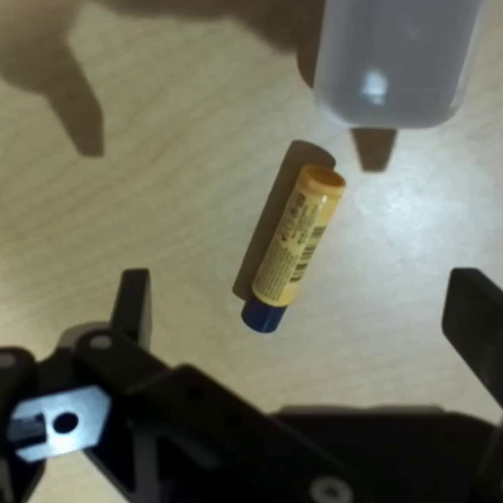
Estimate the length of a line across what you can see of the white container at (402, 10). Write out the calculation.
True size: about 4.2 cm
Edges: (320, 47), (473, 47)
Size in the image = 473 - 320 = 153 px
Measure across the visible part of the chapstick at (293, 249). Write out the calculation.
True size: about 1.5 cm
Edges: (272, 240), (310, 257)
Size in the image = sqrt((310 - 272)^2 + (257 - 240)^2) = 42 px
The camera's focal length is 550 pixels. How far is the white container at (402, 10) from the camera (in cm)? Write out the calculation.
Depth = focal length * true size / size in the image = 550 * 4.2 / 153 = 15.1 cm
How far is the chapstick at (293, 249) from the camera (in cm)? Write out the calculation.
Depth = focal length * true size / size in the image = 550 * 1.5 / 42 = 19.6 cm
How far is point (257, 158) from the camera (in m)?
0.196
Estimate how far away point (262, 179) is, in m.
0.200
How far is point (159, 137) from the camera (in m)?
0.194
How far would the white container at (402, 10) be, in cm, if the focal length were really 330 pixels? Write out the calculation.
Depth = focal length * true size / size in the image = 330 * 4.2 / 153 = 9.1 cm
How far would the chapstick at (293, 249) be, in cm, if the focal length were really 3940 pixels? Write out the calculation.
Depth = focal length * true size / size in the image = 3940 * 1.5 / 42 = 140.7 cm
